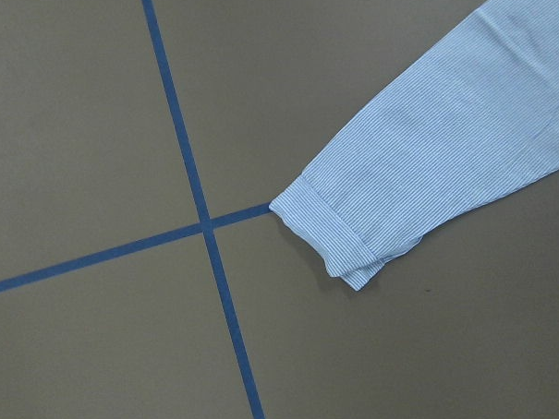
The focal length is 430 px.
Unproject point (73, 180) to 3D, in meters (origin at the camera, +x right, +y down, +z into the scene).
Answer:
(-0.201, -0.028, 0.418)

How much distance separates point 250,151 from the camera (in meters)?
0.420

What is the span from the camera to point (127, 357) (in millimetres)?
399

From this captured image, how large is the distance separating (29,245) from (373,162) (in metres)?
0.341

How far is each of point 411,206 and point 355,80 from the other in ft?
0.445

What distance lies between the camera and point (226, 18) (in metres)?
0.435

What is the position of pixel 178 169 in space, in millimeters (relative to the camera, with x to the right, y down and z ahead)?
(-98, -39, 418)

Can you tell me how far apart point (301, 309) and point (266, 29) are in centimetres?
27.9

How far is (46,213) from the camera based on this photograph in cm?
41.5

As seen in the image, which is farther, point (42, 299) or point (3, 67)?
point (3, 67)

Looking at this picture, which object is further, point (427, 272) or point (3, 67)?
point (3, 67)

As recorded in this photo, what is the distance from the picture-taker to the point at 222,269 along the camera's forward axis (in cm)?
40.8

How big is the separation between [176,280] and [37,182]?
0.553 ft

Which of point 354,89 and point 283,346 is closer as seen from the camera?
point 283,346

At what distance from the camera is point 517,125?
419mm

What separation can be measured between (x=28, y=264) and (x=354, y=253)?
0.310 m

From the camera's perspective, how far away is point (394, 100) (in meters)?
0.422

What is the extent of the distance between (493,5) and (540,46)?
61 millimetres

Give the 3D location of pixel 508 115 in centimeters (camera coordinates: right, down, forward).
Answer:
(22.4, -9.2, 42.0)

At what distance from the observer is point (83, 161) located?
42.0cm

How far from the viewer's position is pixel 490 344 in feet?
1.299
